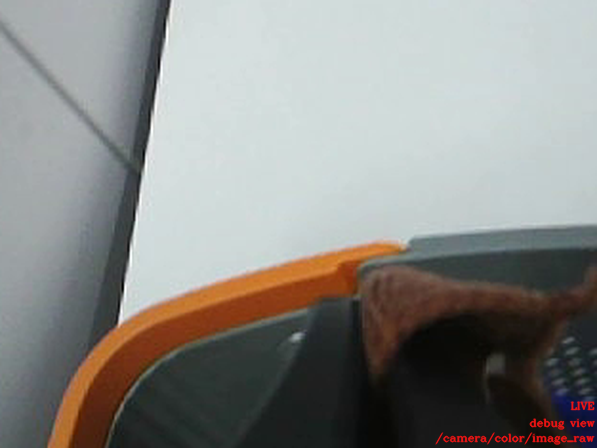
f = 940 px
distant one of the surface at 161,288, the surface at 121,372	the surface at 161,288
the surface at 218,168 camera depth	68.8cm
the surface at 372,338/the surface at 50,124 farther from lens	the surface at 50,124
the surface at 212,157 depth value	69.7cm
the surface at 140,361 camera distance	42.1cm
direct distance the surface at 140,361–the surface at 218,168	28.5cm
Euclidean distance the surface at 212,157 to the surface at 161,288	10.6cm
